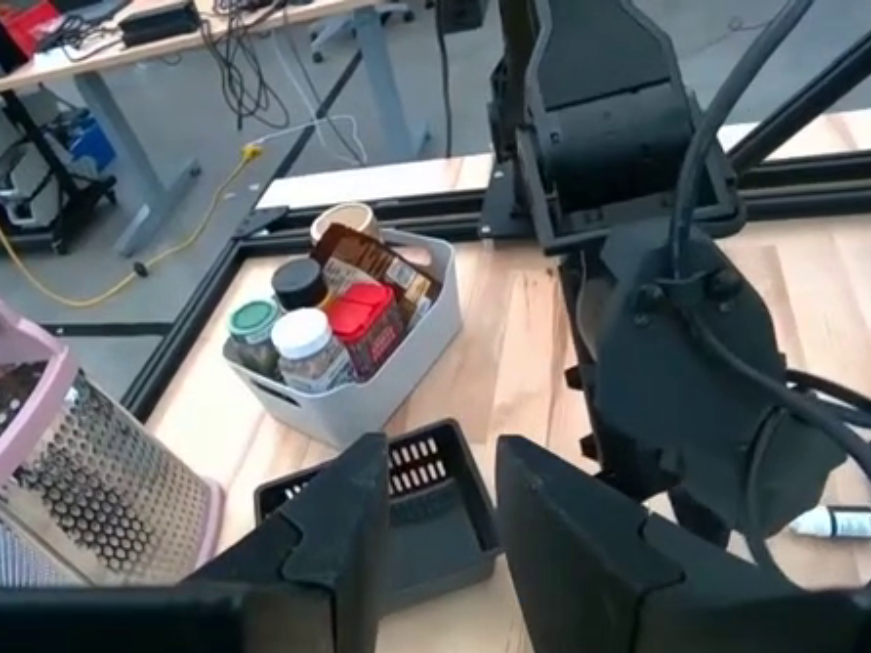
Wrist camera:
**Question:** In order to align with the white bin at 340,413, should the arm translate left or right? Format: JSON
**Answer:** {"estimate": "left"}

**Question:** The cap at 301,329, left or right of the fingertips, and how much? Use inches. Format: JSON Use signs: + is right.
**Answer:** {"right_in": -3.0}

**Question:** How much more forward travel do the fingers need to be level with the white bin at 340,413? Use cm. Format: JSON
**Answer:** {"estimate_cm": 35.7}

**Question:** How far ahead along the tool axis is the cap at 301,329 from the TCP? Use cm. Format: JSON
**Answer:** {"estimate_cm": 36.6}

